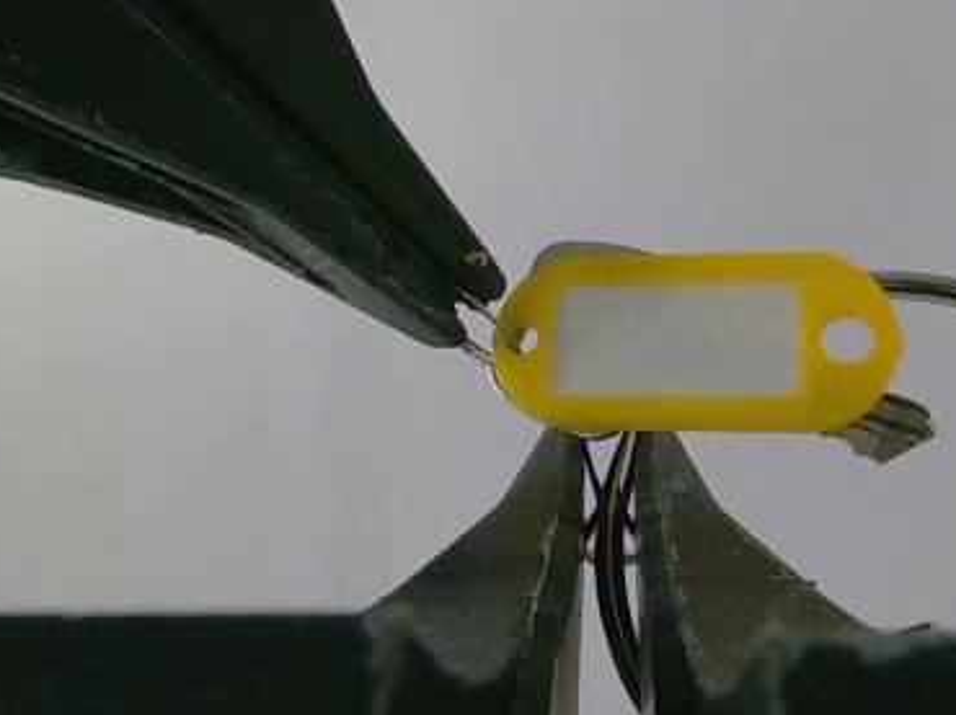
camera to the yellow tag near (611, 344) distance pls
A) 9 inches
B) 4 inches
B) 4 inches
